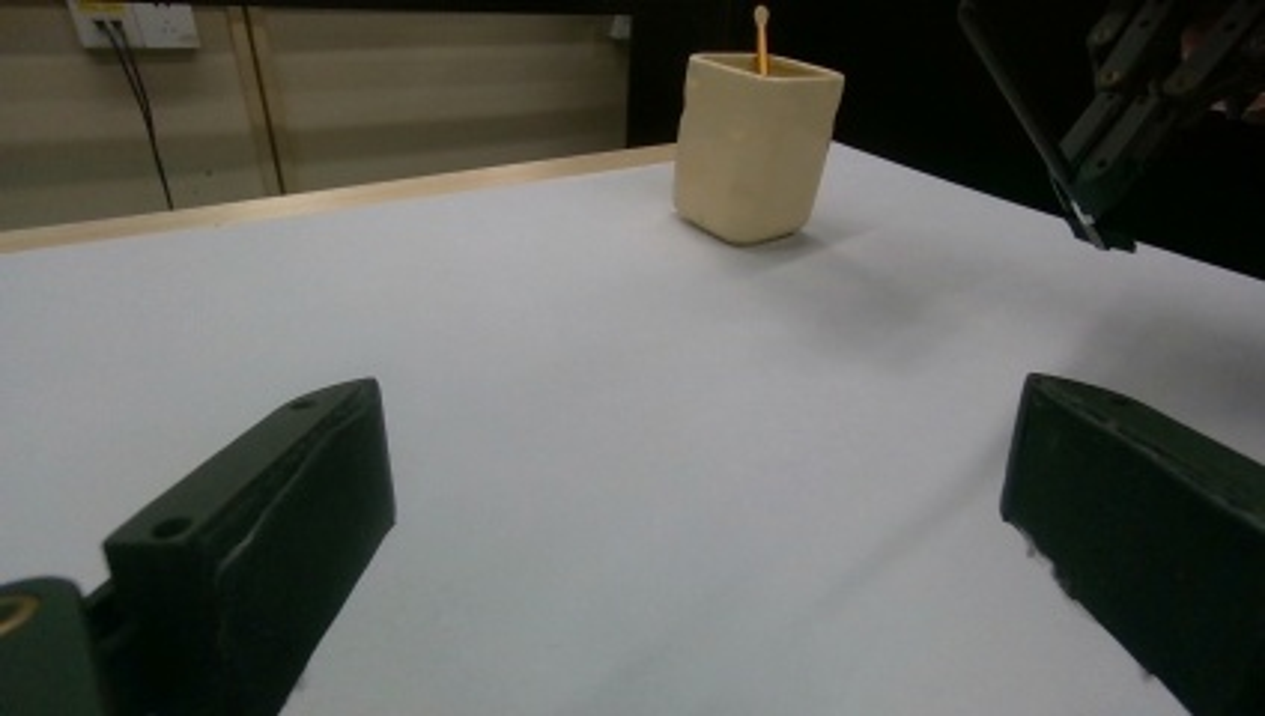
To fit around the cream cup at x=756, y=144, the fingers should spread 0.10 meters.
The cream cup at x=756, y=144 lies at roughly 0.40 meters from the camera.
